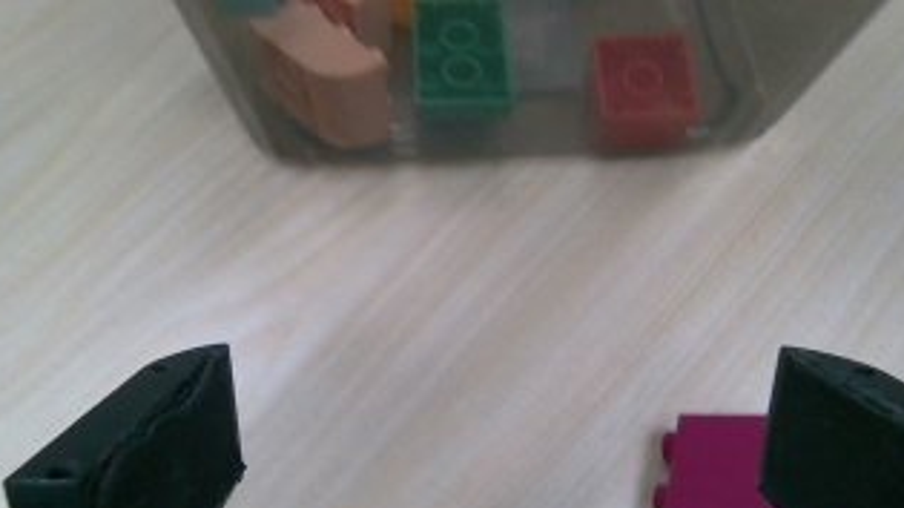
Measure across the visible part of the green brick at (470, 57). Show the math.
Real span ≈ 2.6 cm
Endpoints: (414, 57), (506, 57)
Span in the image = 506 - 414 = 92 px
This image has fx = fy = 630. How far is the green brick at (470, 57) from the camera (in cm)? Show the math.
Distance = focal length * real span / span in the image = 630 * 2.6 / 92 = 17.8 cm
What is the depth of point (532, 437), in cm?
19.0
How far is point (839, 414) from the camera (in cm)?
7.8
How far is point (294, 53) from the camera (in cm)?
17.3
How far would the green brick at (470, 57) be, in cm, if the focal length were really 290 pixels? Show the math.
Distance = focal length * real span / span in the image = 290 * 2.6 / 92 = 8.2 cm
